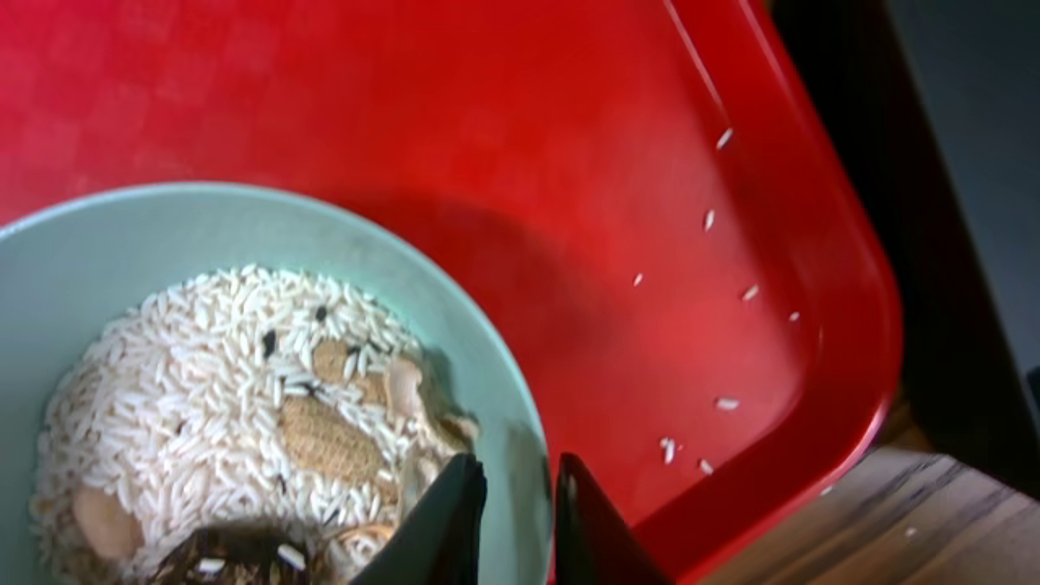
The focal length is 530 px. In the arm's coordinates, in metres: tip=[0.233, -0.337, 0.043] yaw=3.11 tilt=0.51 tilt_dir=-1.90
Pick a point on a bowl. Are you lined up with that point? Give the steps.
Bowl: pixel (147, 244)
Spot straight below the gripper: (503, 451)
Gap right in the image: about -0.072 m
Gap up in the image: about 0.043 m
Image right, in the arm's axes = (cos(yaw), sin(yaw)) = (cos(3.11), sin(3.11)) = (-1.000, 0.032)
Image up, in the arm's axes = (-sin(yaw), cos(yaw)) = (-0.032, -1.000)
Move = gap right * image right + gap up * image up = -0.072 * (-1.000, 0.032) + 0.043 * (-0.032, -1.000) = (0.071, -0.045) m
New position = tip + move = (0.233, -0.337) + (0.071, -0.045) = (0.304, -0.382) m
Distance to move = sqrt(0.071^2 + (-0.045)^2) = 0.084 m
Lined up (within 0.02 m)? 0.084 >= 0.02, so no
